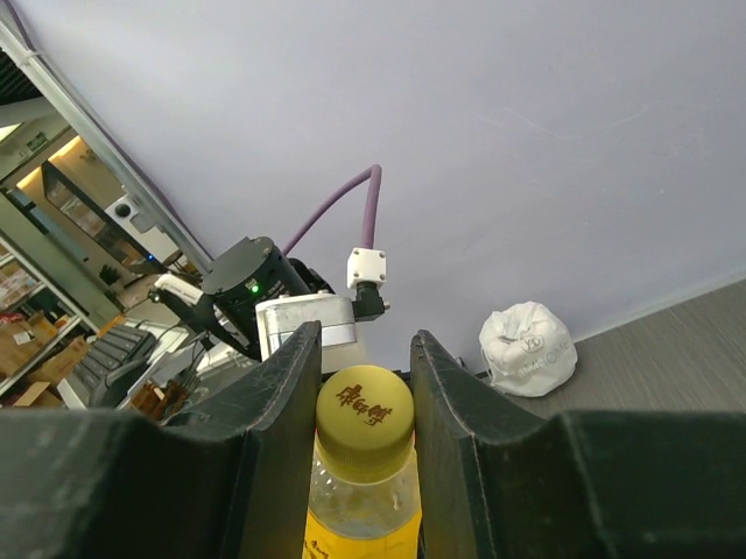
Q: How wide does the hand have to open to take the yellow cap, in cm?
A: 2.6 cm
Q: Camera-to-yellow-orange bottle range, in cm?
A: 15.1 cm
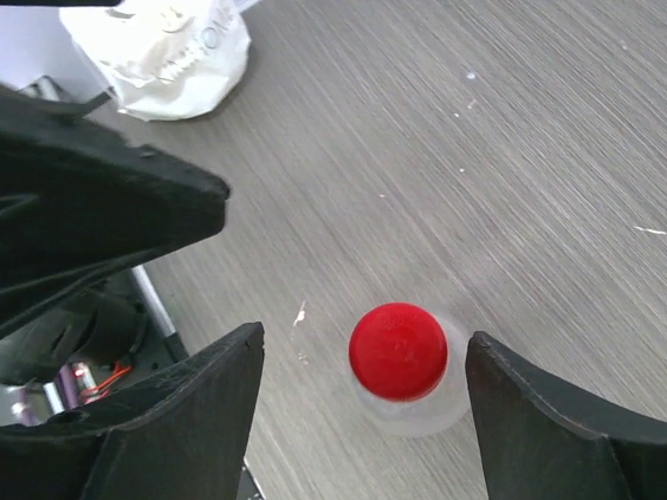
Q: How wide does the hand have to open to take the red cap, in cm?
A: 3.1 cm
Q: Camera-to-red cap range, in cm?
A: 14.3 cm
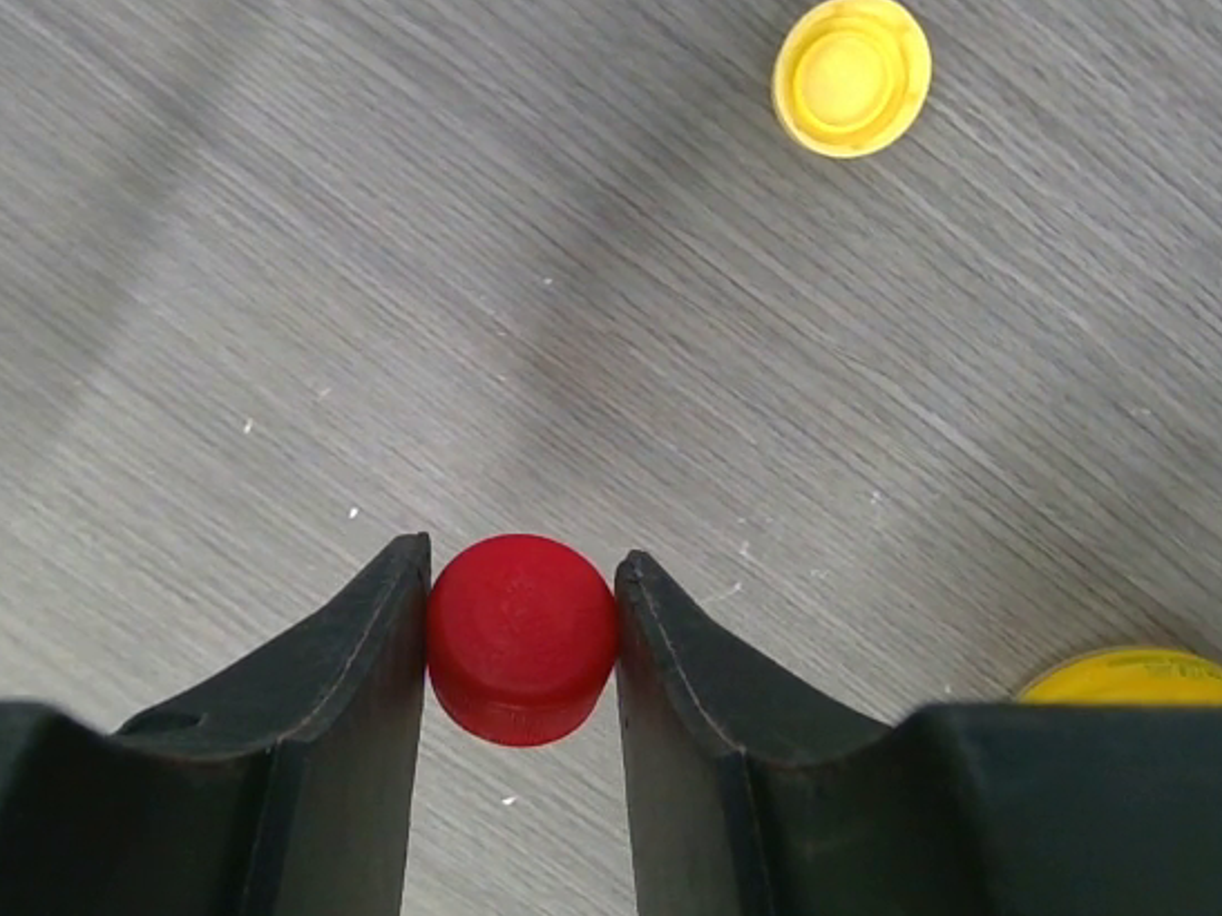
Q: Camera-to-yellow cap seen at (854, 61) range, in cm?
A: 17.8 cm
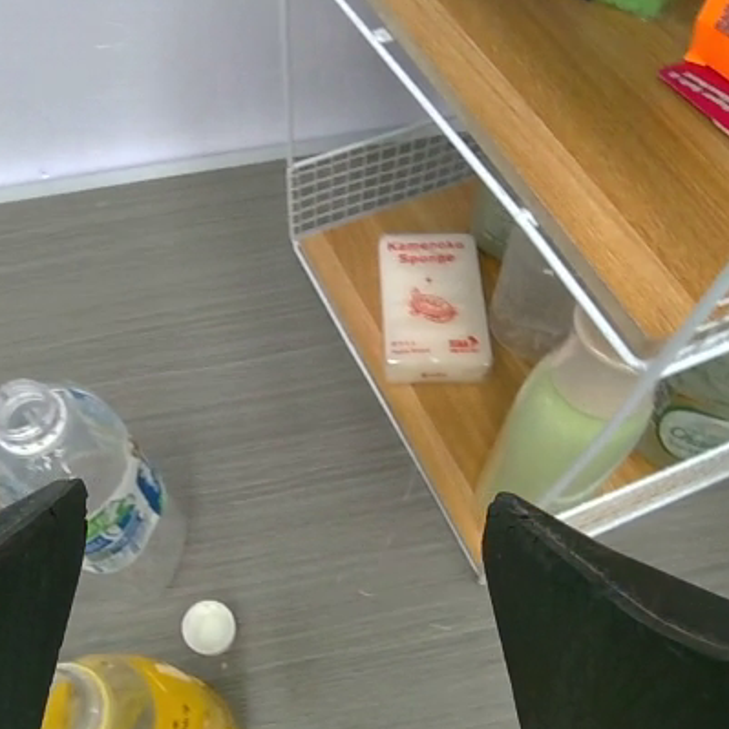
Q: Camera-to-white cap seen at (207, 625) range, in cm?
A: 42.7 cm
